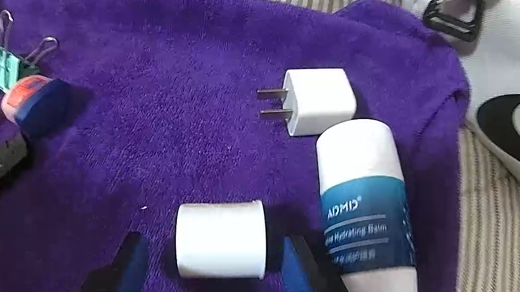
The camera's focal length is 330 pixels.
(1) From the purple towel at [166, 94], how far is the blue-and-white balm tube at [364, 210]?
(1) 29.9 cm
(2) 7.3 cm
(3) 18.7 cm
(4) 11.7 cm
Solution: 4
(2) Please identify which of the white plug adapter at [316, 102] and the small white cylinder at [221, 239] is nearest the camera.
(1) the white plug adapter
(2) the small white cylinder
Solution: 2
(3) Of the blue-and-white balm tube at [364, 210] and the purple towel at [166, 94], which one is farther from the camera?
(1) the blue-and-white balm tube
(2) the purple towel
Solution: 2
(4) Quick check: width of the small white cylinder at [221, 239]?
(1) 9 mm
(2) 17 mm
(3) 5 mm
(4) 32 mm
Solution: 4
